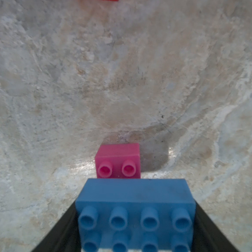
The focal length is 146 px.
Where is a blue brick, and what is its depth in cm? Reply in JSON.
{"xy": [135, 199], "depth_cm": 7.7}
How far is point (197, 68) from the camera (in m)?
0.106
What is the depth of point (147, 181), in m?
0.087
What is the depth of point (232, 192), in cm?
13.4
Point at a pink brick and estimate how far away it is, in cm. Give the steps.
Location: (118, 160)
Endpoints: (95, 162), (139, 160)
Size in the image = √((139 - 95)² + (162 - 160)²) = 44 px
Real size ≈ 3.1 cm
Depth = focal length × real size / size in the image = 146 × 3.1 / 44 = 10.3 cm
